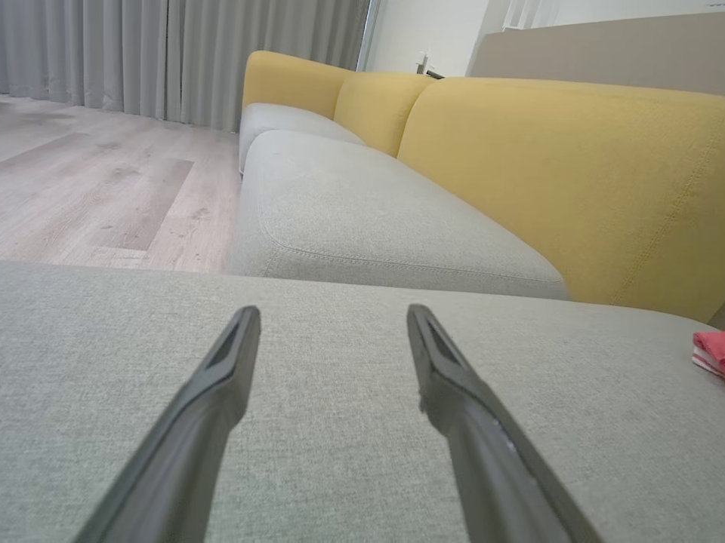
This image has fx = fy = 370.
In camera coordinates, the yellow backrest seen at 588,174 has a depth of 741 mm.
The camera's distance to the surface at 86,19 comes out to 2578 mm.
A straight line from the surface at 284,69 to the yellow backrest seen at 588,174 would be 2250 mm long.
